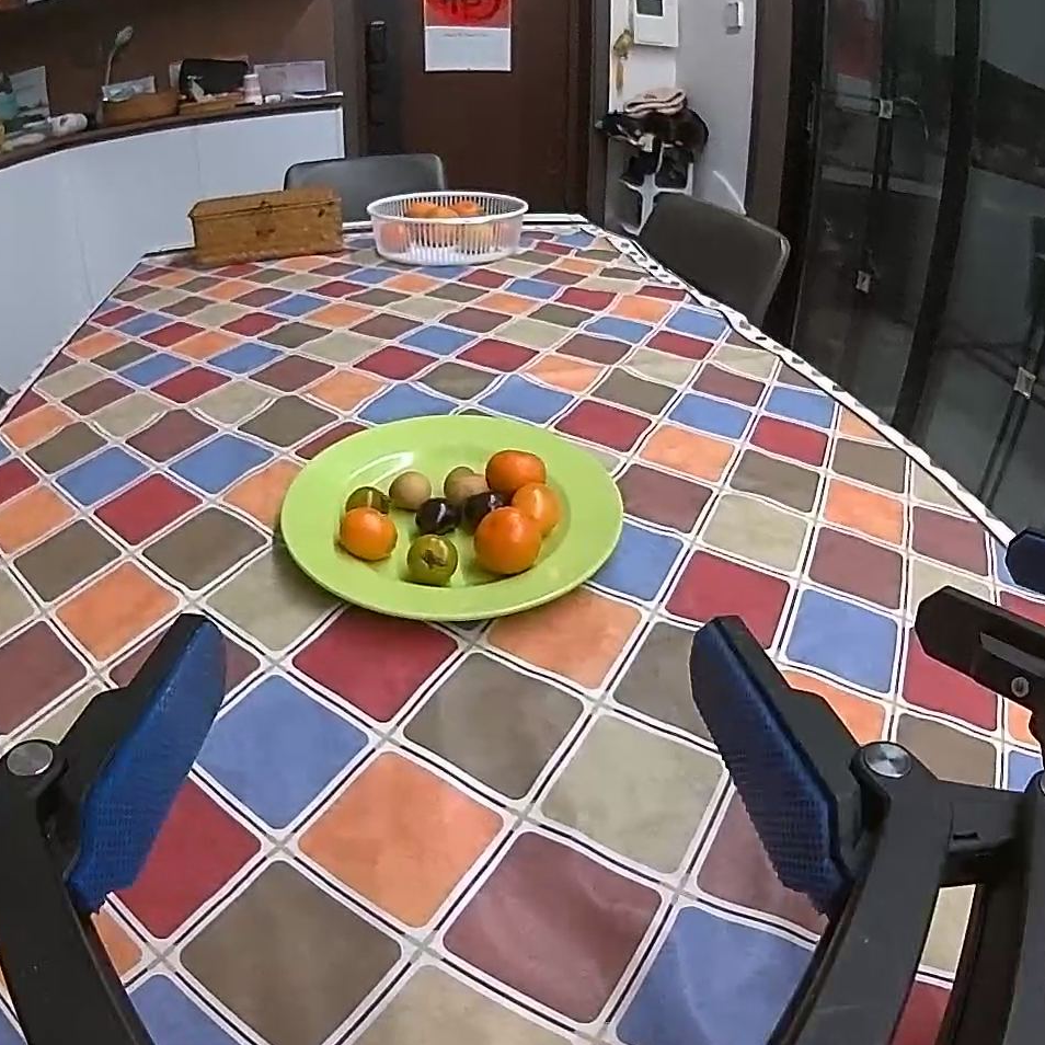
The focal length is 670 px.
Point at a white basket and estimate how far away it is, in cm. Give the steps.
Position in the image: (450, 241)
Edge pixels: (372, 230), (522, 226)
Size in pixels = sqrt((522 - 372)^2 + (230 - 226)^2) = 150 px
Physical size: about 23.6 cm
Depth = focal length * physical size / size in pixels = 670 * 23.6 / 150 = 105.4 cm
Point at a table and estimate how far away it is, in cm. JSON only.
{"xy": [423, 860], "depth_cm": 24.2}
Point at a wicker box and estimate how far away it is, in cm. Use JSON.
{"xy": [266, 227], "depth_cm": 103.8}
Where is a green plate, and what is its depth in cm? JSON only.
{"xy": [576, 564], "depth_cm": 38.1}
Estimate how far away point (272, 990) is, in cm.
18.5
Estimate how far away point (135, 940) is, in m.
0.195
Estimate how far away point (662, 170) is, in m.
2.148
